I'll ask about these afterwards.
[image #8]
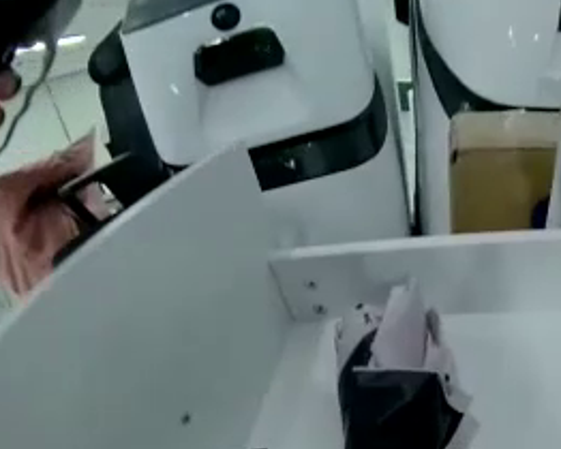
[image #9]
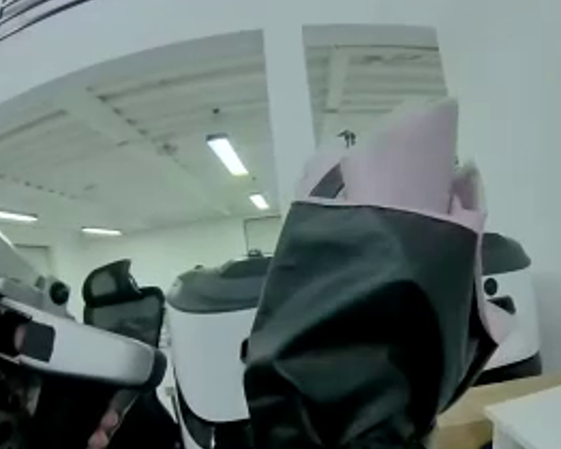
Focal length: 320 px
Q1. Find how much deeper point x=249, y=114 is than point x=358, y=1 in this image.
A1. roughly 1.399 m

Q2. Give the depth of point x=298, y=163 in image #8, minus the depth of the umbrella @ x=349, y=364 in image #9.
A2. 0.652 m

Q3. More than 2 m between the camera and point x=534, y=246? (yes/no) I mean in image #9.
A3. no

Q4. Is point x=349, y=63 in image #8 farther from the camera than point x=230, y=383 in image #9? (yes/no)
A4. no

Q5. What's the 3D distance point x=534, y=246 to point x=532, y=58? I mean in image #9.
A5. roughly 0.758 m

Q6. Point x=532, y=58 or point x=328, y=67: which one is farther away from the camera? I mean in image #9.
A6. point x=328, y=67

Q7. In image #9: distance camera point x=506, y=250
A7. roughly 0.863 m

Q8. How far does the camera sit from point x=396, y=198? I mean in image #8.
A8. roughly 0.804 m

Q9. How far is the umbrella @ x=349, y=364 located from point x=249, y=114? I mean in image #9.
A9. roughly 3.362 m

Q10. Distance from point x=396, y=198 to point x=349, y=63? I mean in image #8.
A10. roughly 0.346 m

